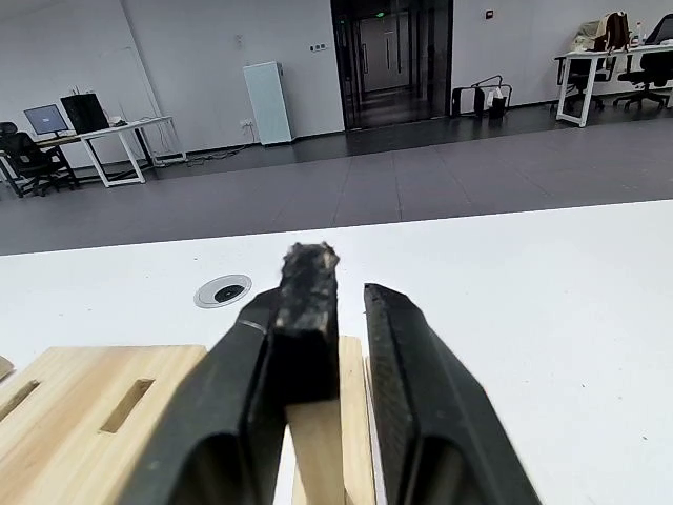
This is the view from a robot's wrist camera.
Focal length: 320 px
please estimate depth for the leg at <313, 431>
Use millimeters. approximately 75 mm
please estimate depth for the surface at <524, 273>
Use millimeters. approximately 280 mm
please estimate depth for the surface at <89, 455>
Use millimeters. approximately 161 mm
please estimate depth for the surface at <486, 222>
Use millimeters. approximately 373 mm
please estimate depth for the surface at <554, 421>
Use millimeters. approximately 167 mm
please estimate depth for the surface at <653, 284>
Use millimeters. approximately 245 mm
